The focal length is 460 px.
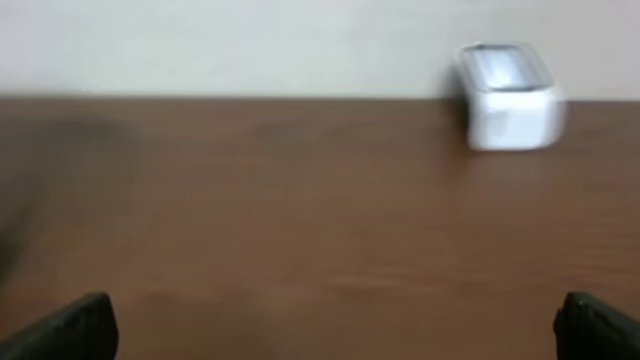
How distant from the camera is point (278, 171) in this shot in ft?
1.531

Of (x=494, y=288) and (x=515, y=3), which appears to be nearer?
(x=494, y=288)

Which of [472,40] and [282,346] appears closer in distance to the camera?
[282,346]

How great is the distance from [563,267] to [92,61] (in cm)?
58.1

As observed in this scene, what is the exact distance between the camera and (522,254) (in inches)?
14.52

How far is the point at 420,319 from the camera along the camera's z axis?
1.027 feet

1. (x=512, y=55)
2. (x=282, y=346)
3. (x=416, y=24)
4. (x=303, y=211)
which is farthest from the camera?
(x=416, y=24)

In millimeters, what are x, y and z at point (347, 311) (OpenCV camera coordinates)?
(19, 89, 318)

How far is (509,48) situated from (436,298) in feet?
1.182

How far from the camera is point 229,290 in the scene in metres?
0.332

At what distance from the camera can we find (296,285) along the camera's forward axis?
33.7 centimetres

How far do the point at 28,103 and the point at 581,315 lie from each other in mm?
674

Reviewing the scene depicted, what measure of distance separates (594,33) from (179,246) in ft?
1.908

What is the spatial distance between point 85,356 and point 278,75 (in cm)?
54.4

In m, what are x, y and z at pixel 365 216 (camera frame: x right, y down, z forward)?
(0.041, 0.032, 0.406)

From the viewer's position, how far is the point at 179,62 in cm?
59.3

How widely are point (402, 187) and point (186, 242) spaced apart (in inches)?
8.13

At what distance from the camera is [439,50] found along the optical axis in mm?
595

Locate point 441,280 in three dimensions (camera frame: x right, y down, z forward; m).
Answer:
(0.091, 0.074, 0.343)

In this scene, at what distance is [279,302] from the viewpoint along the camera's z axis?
324 millimetres

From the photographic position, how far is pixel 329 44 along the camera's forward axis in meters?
0.587

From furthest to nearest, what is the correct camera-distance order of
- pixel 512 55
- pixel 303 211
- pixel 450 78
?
pixel 450 78
pixel 512 55
pixel 303 211

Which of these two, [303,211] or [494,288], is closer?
[494,288]
